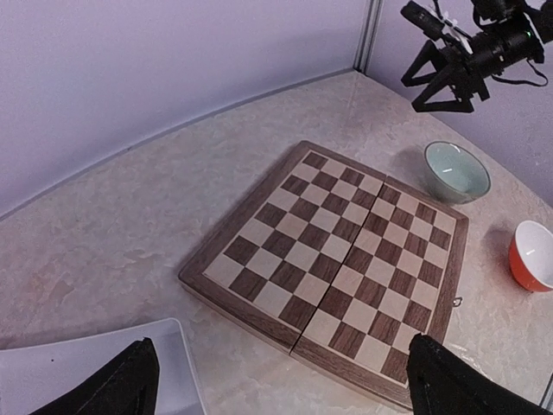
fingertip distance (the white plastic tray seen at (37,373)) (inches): 13.1
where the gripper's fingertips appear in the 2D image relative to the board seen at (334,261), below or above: below
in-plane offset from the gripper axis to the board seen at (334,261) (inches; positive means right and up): [2.5, -4.5]
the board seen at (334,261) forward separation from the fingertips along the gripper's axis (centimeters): 21.3
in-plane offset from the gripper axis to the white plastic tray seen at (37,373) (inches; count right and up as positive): [-10.7, -7.2]
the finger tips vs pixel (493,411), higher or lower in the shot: higher
